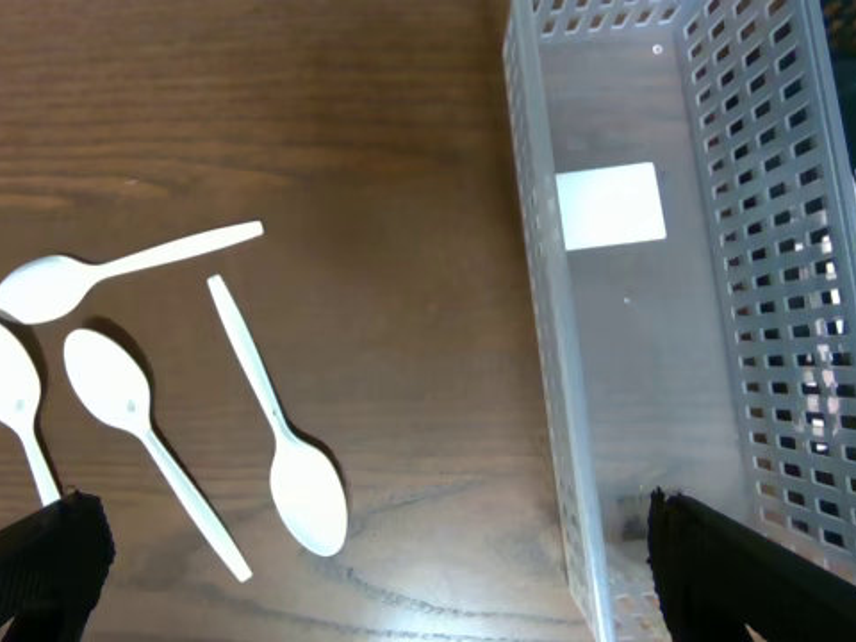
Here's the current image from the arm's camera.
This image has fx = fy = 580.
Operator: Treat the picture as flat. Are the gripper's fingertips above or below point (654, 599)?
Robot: Above
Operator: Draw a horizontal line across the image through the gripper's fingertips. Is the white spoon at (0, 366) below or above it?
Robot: Above
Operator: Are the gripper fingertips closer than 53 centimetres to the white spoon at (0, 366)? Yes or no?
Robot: Yes
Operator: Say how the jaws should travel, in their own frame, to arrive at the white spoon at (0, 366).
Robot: Left by 21.4 centimetres / down by 9.7 centimetres / forward by 21.5 centimetres
